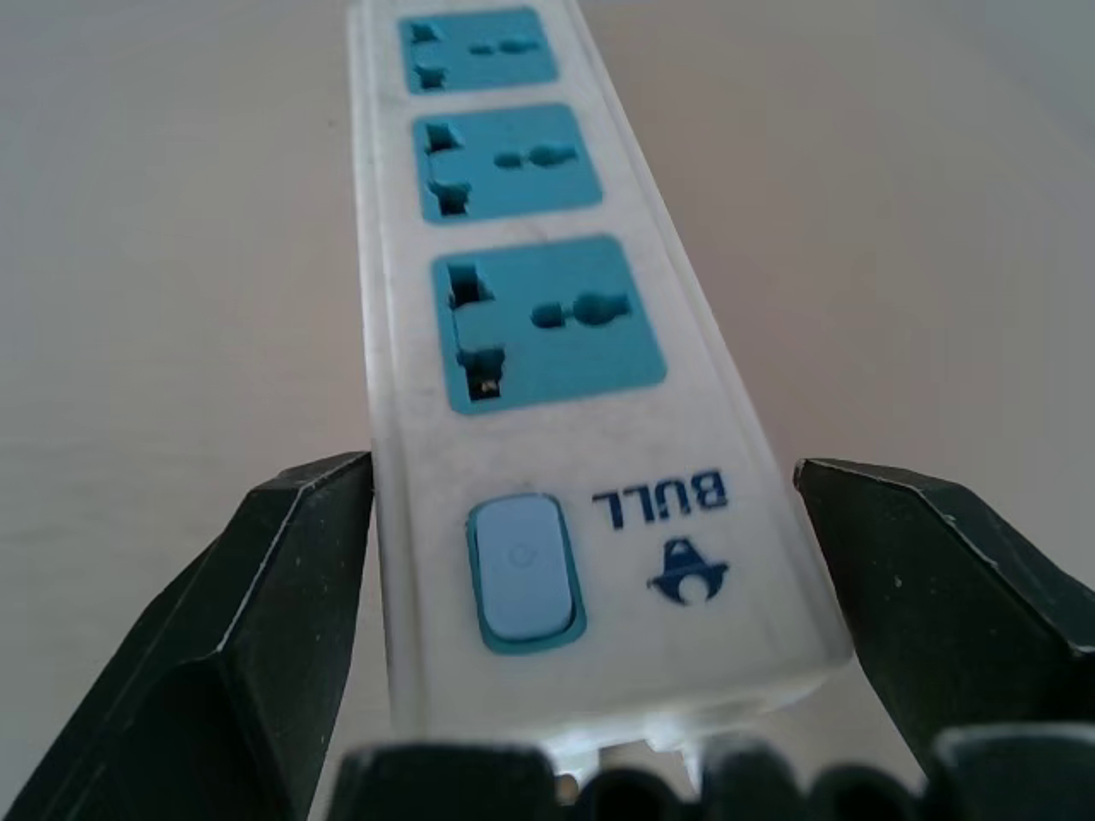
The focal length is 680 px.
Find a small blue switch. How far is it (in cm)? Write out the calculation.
Pixel: (522, 570)
Edge pixels: (507, 496), (538, 649)
Apparent size = sqrt((538 - 507)^2 + (649 - 496)^2) = 156 px
Actual size: about 1.9 cm
Distance = focal length * actual size / apparent size = 680 * 1.9 / 156 = 8.3 cm
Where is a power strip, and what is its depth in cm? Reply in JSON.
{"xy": [544, 342], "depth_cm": 10.4}
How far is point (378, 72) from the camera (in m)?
0.139
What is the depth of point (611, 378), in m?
0.100
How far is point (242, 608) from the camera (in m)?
0.061
